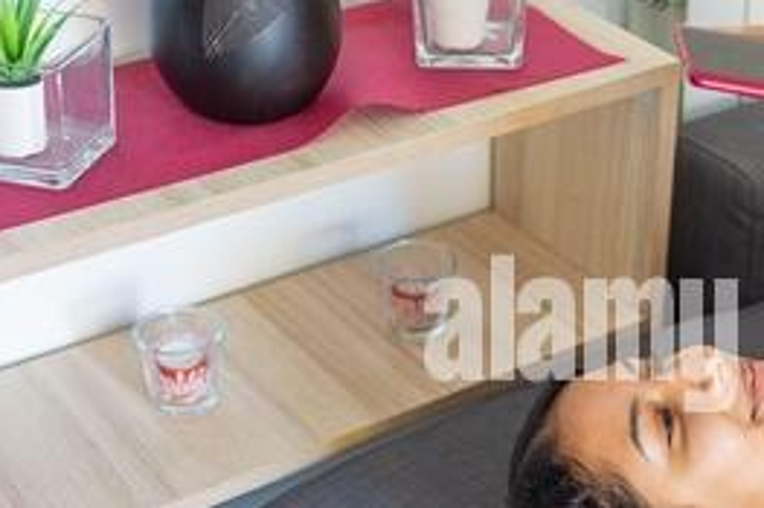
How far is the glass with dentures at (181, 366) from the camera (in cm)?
141.4
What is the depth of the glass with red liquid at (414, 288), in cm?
151.9
